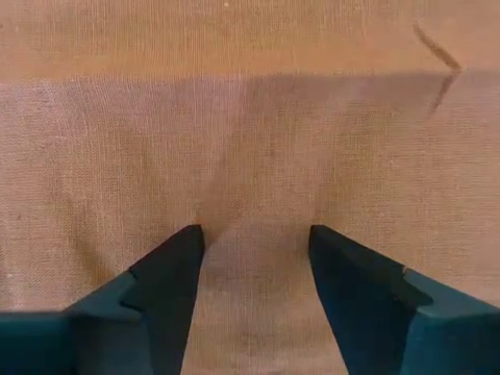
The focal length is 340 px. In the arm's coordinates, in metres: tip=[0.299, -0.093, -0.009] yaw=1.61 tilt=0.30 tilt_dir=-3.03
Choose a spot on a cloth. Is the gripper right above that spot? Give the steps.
Cloth: pixel (106, 123)
Where the gripper would land: (254, 239)
Error right in the picture ≈ -0.048 m
Error up in the picture ≈ 0.039 m
Picture right, in the arm's axes = (cos(yaw), sin(yaw)) = (cos(1.61), sin(1.61)) = (-0.039, 0.999)
Picture up, in the arm's axes = (-sin(yaw), cos(yaw)) = (-0.999, -0.039)
Move = error right × picture right + error up × picture up = -0.048 × (-0.039, 0.999) + 0.039 × (-0.999, -0.039) = (-0.037, -0.049) m
Goal = tip + move = (0.299, -0.093) + (-0.037, -0.049) = (0.262, -0.142) m
Distance to move = √((-0.037)² + (-0.049)²) = 0.061 m
Lined up (within 0.02 m)? 0.061 ≥ 0.02, so no
